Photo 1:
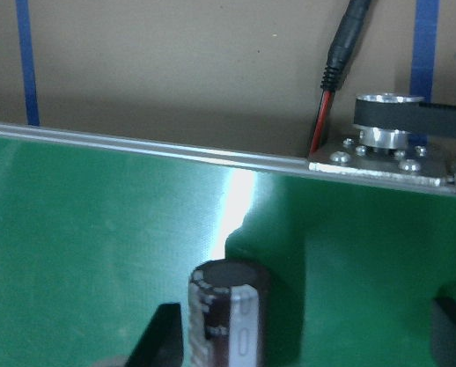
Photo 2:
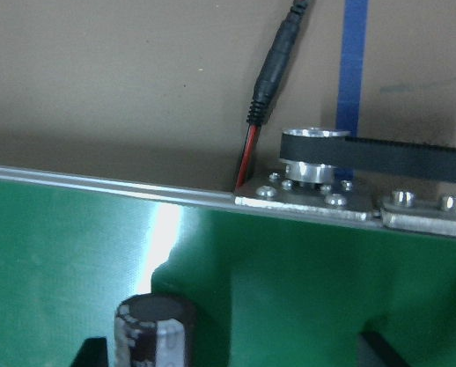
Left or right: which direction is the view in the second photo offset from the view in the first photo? right
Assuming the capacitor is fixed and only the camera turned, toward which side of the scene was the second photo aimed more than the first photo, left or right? right
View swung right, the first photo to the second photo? yes
